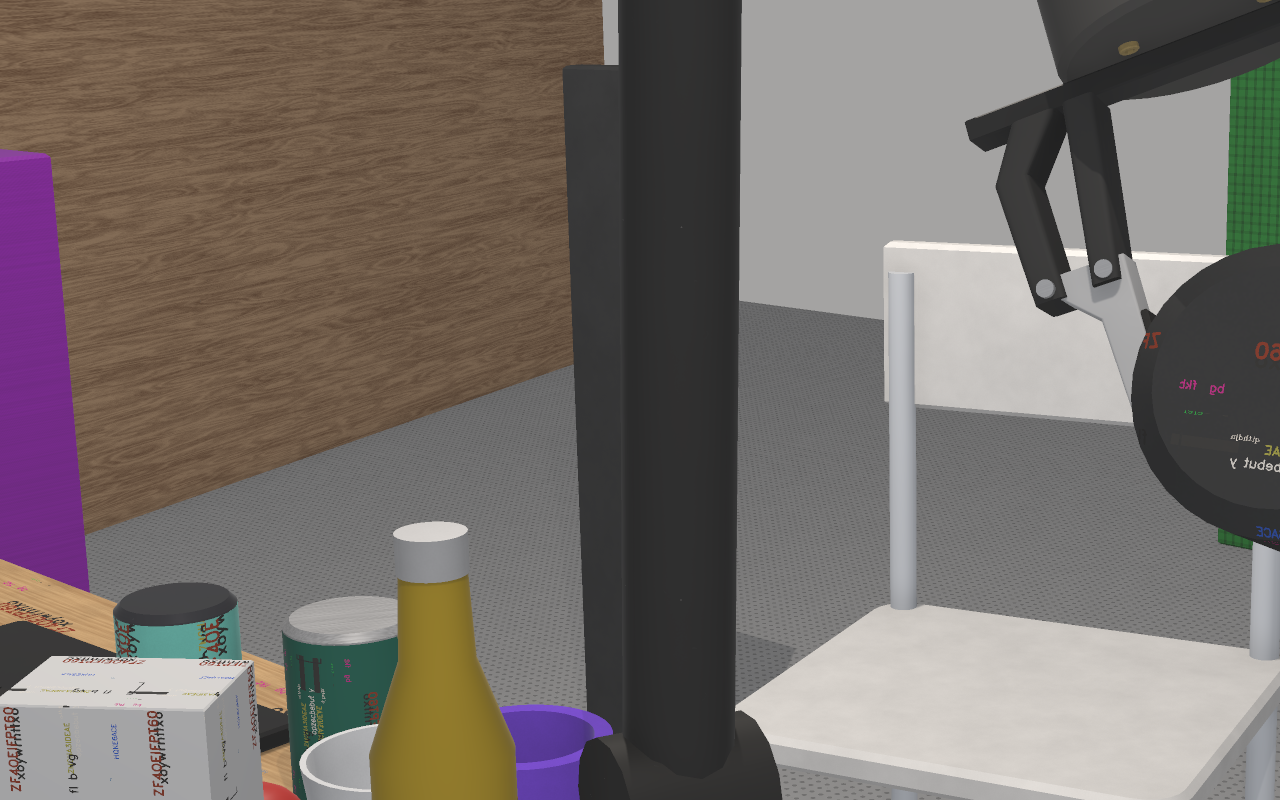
**Looking at this photo, would you say the spot at pixel 11,656 is nearer to the camera than the spot at pixel 877,499? (yes/no)**
yes

**Estimate how far from the lens the spot at pixel 532,781 is. Report lengths in m. A rough figure will do. Use a full sentence.**
The range from the camera to the spot at pixel 532,781 is 1.1 m.

**Which is the far one, the spot at pixel 590,797 or the spot at pixel 1060,465? Use a full sentence.**
Of the spot at pixel 590,797 and the spot at pixel 1060,465, the one farther from the camera is the spot at pixel 1060,465.

**What depth would a depth sensor at the camera report for the spot at pixel 1277,683? Report lengths in m. A rough figure will do. Use a full sentence.**
In this image, the depth of the spot at pixel 1277,683 is roughly 2.0 m.

**Taking 11 m as the threshold, is the spot at pixel 973,488 beyond it from the camera? (yes/no)**
no

